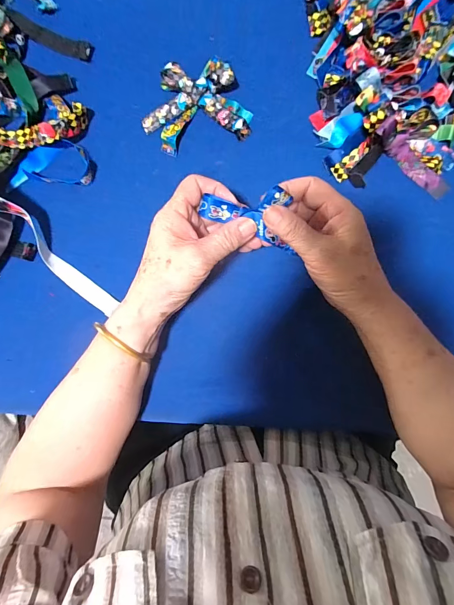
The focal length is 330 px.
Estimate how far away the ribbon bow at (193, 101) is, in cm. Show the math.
Endpoints: (142, 119), (251, 119)
True size ≈ 12.5 cm
Apparent size = 251 - 142 = 109 px
Distance = focal length * true size / apparent size = 330 * 12.5 / 109 = 37.8 cm
